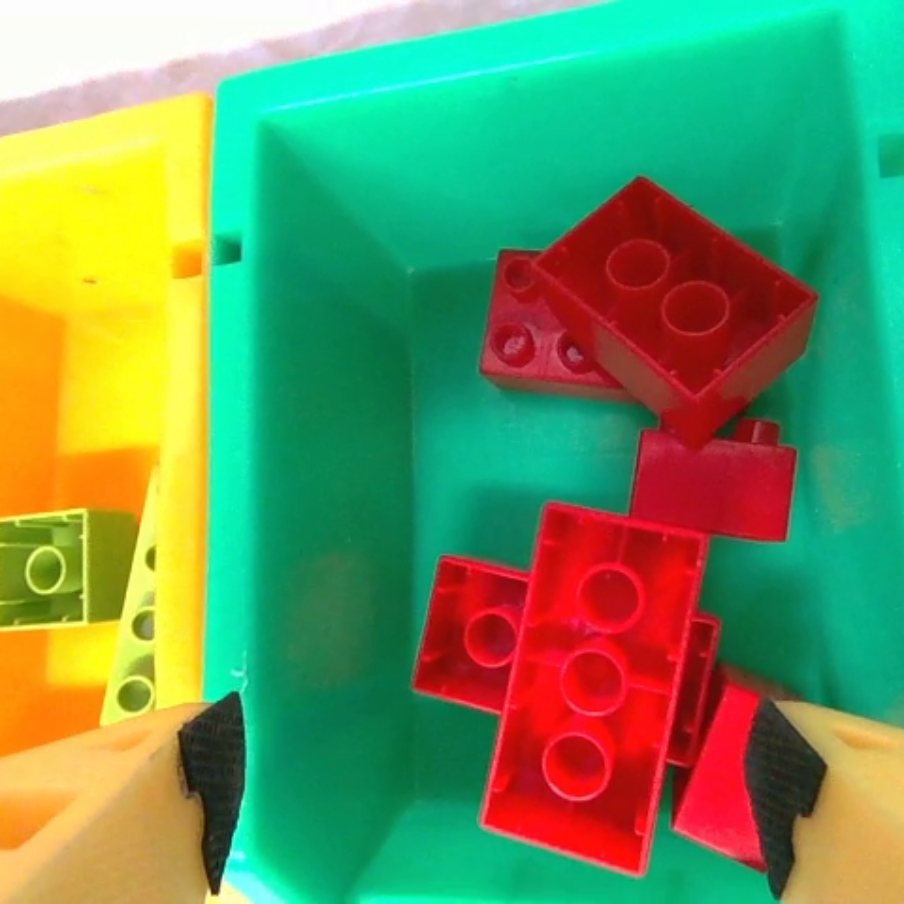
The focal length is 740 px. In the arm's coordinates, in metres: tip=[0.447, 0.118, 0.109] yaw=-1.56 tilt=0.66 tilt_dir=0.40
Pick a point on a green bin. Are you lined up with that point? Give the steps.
Green bin: at (328, 245)
Where the gripper would land if lowered vertically: (568, 682)
Gap right in the image ~ -0.050 m
Gap up in the image ~ 0.093 m
Image right, in the arm's axes = (cos(yaw), sin(yaw)) = (cos(-1.56), sin(-1.56)) = (0.011, -1.000)
Image up, in the arm's axes = (-sin(yaw), cos(yaw)) = (1.000, 0.011)
Move = gap right * image right + gap up * image up = -0.050 * (0.011, -1.000) + 0.093 * (1.000, 0.011) = (0.092, 0.051) m
New position = tip + move = (0.447, 0.118) + (0.092, 0.051) = (0.539, 0.169) m
Length of the move = sqrt(0.092**2 + 0.051**2) = 0.105 m
Lined up (within 0.02 m)? 0.105 >= 0.02, so no
